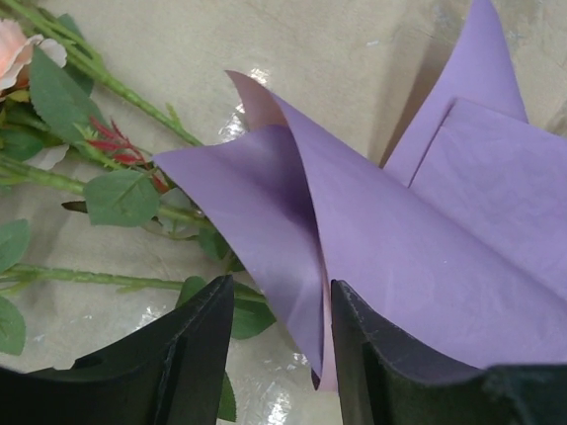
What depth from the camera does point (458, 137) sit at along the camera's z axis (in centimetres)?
22.9

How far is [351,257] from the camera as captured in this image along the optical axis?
17.5 cm

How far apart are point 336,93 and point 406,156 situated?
0.062 metres

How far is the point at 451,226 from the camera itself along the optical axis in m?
0.206

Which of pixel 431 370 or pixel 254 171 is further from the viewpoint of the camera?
pixel 254 171

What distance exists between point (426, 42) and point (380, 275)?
180 mm

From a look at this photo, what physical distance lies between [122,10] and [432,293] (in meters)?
0.235

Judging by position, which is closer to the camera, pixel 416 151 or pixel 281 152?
pixel 281 152

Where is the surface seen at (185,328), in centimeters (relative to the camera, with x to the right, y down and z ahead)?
(-2.4, 2.8, 9.3)

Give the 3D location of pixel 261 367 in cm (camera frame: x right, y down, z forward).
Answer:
(-1.4, 9.7, 24.0)

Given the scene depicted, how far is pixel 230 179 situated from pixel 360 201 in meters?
0.062

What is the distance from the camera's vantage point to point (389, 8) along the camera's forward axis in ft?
0.860

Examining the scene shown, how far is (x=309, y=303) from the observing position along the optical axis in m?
0.172

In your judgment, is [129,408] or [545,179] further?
[545,179]

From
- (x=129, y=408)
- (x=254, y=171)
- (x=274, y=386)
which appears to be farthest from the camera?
(x=274, y=386)

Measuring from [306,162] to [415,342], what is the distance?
10.7 centimetres

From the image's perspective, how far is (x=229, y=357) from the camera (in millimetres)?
237

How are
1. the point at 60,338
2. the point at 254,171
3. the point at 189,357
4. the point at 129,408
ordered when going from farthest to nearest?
the point at 60,338, the point at 254,171, the point at 189,357, the point at 129,408

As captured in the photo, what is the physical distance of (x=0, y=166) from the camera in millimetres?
172

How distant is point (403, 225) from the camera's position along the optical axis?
0.614 feet

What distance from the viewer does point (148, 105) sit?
8.55 inches

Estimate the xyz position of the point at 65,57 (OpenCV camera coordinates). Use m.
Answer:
(-0.104, -0.074, 0.190)

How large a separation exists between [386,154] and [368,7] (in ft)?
0.328
